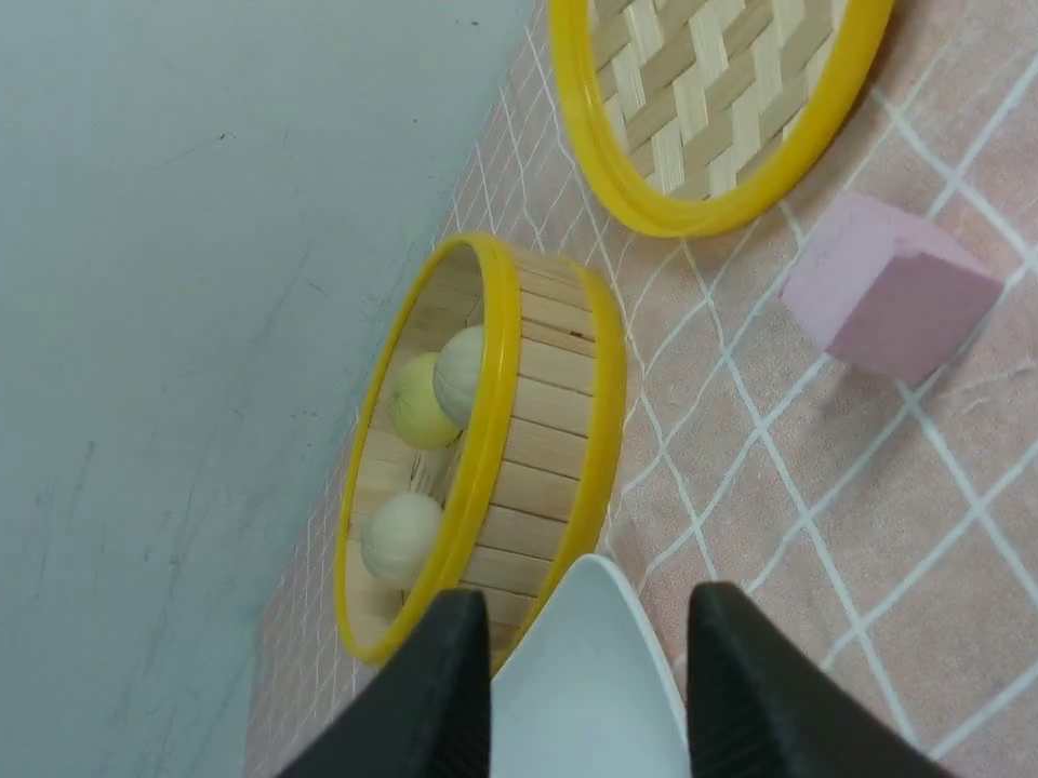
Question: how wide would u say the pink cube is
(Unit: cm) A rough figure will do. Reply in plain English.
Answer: The pink cube measures 5 centimeters across.

